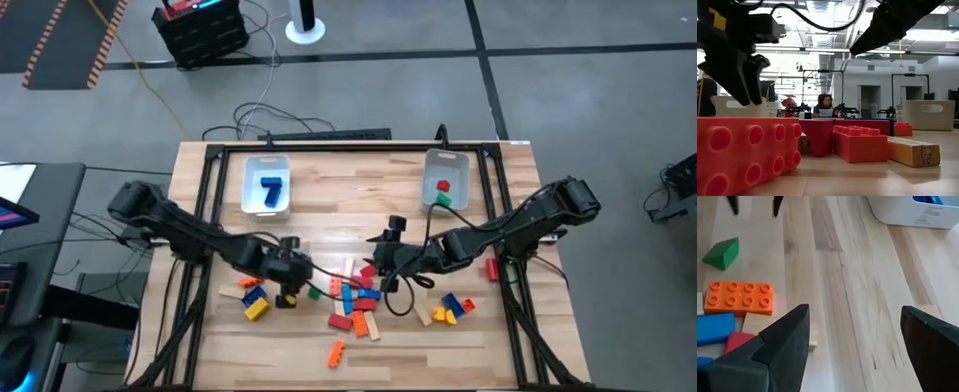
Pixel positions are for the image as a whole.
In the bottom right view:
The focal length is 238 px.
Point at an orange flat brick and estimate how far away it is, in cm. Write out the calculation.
Location: (739, 296)
Opposite edges: (705, 297), (773, 300)
Size in the image = √((773 - 705)² + (300 - 297)²) = 68 px
Real size ≈ 6.4 cm
Depth = focal length · real size / size in the image = 238 · 6.4 / 68 = 22.4 cm
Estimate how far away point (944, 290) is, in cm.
36.1
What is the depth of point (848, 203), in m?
0.408
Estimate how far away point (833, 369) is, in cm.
24.7
